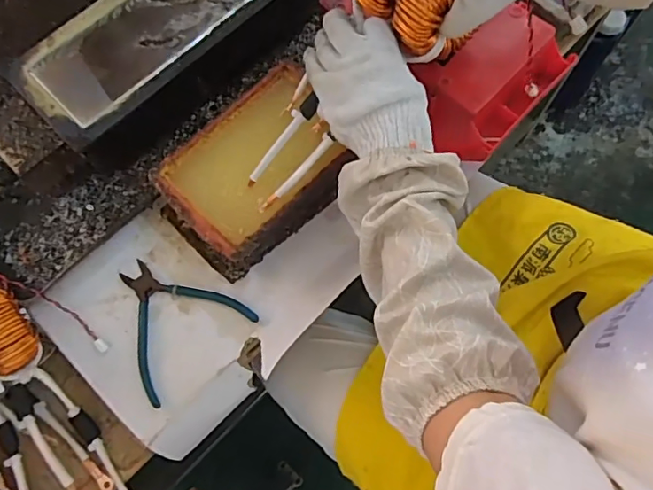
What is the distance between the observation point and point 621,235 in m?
0.57

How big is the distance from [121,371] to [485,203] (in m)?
0.43

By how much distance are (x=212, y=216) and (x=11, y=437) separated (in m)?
0.28

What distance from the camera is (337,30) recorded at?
0.45 metres

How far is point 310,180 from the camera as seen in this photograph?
0.51 metres

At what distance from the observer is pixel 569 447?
259 mm

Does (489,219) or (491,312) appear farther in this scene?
(489,219)

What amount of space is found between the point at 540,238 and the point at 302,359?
296mm

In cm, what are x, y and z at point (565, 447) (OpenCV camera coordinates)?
(11.8, 9.9, 26.0)

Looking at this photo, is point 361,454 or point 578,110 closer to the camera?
point 361,454

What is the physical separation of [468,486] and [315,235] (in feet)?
1.14

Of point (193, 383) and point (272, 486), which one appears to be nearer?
point (193, 383)

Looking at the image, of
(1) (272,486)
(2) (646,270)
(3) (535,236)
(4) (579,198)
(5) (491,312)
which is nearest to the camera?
(5) (491,312)

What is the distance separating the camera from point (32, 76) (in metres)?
0.55

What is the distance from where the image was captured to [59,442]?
1.764 feet

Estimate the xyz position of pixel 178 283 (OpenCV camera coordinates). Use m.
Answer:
(-0.156, 0.041, 0.561)

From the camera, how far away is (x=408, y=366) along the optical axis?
33.0cm

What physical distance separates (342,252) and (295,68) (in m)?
0.21

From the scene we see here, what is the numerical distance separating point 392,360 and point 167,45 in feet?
1.38

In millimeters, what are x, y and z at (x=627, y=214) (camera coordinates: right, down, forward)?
(812, -82, 1390)

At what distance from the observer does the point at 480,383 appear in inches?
12.73

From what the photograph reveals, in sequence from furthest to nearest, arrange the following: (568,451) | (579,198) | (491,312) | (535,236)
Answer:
(579,198) > (535,236) > (491,312) > (568,451)

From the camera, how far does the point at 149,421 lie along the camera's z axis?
51.4 centimetres
